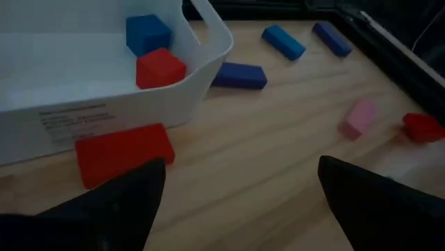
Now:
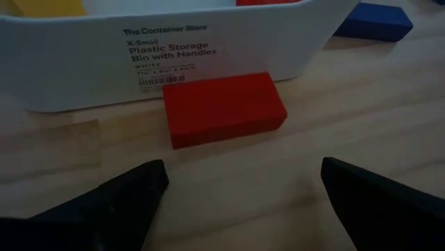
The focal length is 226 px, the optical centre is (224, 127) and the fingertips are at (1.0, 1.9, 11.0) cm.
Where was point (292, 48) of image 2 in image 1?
[173, 108]
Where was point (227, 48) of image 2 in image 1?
[124, 113]
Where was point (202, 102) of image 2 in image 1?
[108, 151]
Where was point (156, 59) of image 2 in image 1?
[66, 126]
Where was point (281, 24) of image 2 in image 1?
[160, 98]
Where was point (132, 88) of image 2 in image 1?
[48, 145]
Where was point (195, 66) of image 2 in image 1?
[100, 126]
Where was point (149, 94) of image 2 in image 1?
[63, 147]
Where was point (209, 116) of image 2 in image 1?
[114, 161]
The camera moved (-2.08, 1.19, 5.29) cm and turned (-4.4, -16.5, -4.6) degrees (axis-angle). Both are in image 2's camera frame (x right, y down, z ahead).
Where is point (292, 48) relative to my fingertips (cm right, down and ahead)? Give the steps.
In image 1: (173, 108)
Lens distortion: small
Corrected for the turn = (173, 108) rotated by (4.4, 16.5, 4.6) degrees = (241, 89)
Disparity in x = 241 - 292 = -51 px
Pixels from centre = 241 - 224 = 17 px
Depth = (focal length * move right - pixels from centre * move ahead) / disparity = (226 * (-2.08) - 17 * 5.29) / (-51) = (-470.08 - 89.93) / (-51) = -560.01 / (-51) = 11.0 cm
Right of the camera = (x - centre x) * depth / focal length = (292 - 224) * 11.0 / 226 = 3.3 cm
Down from the camera = (y - centre y) * depth / focal length = (48 - 127) * 11.0 / 226 = -3.8 cm
Offset = (right, down, depth) - fingertips = (3.3, -3.8, 11.0) - (1.0, 1.9, 11.0) = (2.3, -5.7, 0.0) cm
Between the fingers? no
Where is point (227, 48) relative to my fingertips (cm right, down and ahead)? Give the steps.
In image 1: (124, 113)
Lens distortion: small
Corrected for the turn = (124, 113) rotated by (4.4, 16.5, 4.6) degrees = (196, 92)
Disparity in y = 92 - 48 = 44 px
Pixels from centre = 92 - 127 = -35 px
Depth = (focal length * move down - pixels from centre * move ahead) / disparity = (226 * 1.19 - (-35) * 5.29) / 44 = (268.94 - (-185.15)) / 44 = 454.09 / 44 = 10.3 cm
Right of the camera = (x - centre x) * depth / focal length = (227 - 224) * 10.3 / 226 = 0.1 cm
Down from the camera = (y - centre y) * depth / focal length = (48 - 127) * 10.3 / 226 = -3.6 cm
Offset = (right, down, depth) - fingertips = (0.1, -3.6, 10.3) - (1.0, 1.9, 11.0) = (-0.9, -5.5, -0.7) cm
Between the fingers? no
